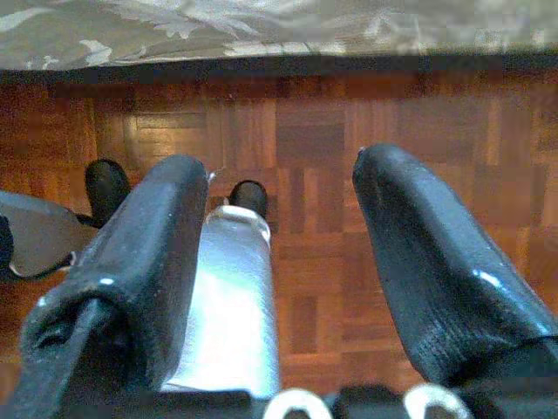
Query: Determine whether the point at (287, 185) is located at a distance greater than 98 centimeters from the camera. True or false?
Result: false
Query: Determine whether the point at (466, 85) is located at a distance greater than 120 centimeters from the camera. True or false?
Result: false
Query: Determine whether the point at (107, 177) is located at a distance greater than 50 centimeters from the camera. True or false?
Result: true
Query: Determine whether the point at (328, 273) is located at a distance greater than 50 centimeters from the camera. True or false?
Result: true
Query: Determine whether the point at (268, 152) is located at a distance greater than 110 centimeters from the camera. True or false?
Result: false
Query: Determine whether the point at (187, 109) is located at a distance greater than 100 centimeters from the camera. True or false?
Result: false
